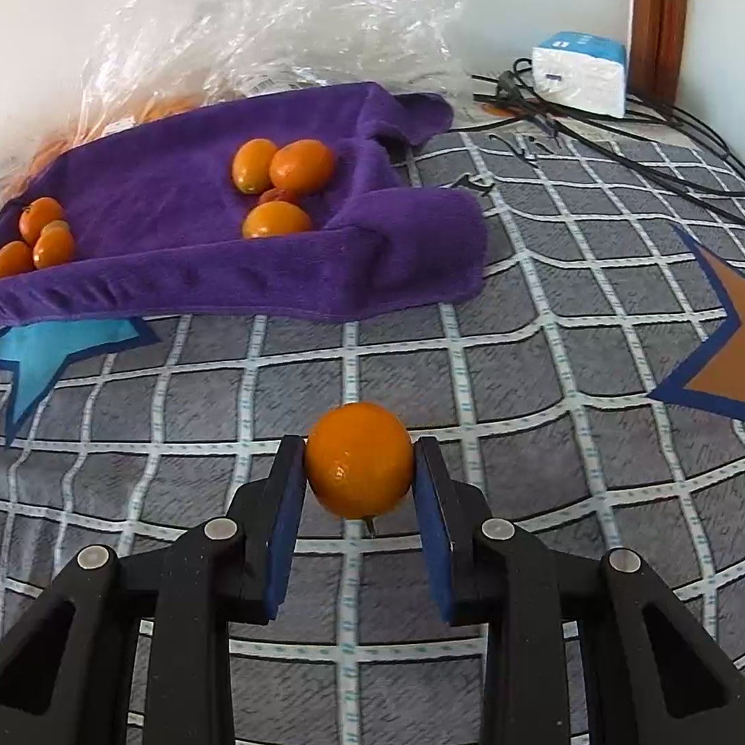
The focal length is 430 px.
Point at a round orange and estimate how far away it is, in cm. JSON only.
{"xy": [360, 448], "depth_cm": 10.5}
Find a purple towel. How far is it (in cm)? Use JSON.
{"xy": [156, 211], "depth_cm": 27.1}
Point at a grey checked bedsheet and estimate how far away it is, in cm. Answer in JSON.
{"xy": [532, 380], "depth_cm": 15.4}
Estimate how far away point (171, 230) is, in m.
0.25
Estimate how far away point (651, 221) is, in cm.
20.2
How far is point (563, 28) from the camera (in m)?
0.37
